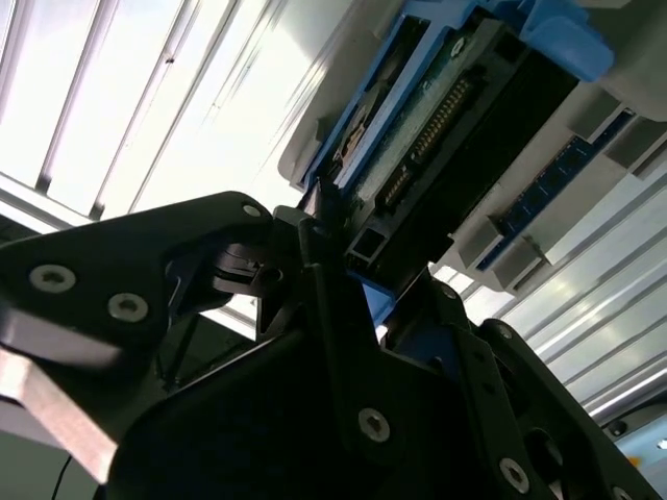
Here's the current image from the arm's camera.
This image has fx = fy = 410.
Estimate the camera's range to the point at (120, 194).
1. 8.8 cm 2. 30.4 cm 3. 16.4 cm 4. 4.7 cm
2
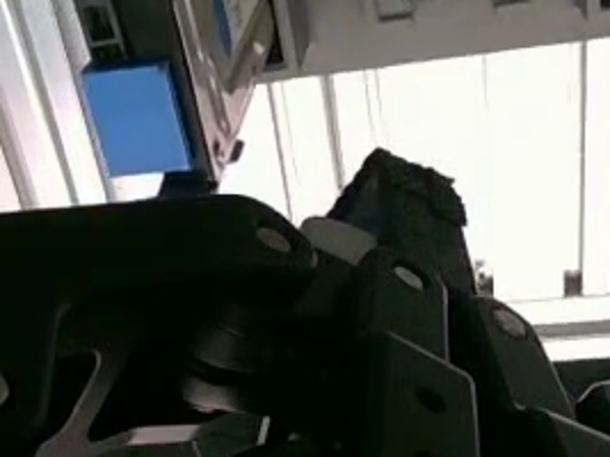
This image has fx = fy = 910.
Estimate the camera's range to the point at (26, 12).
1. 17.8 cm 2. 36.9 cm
2
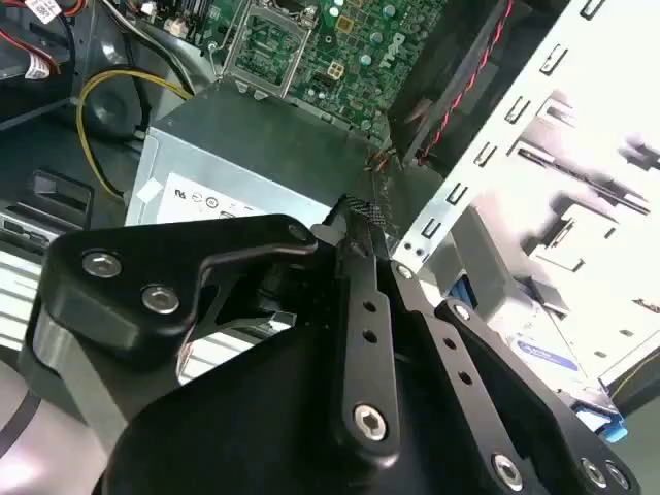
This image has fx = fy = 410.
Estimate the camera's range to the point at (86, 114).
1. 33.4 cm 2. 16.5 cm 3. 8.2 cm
1
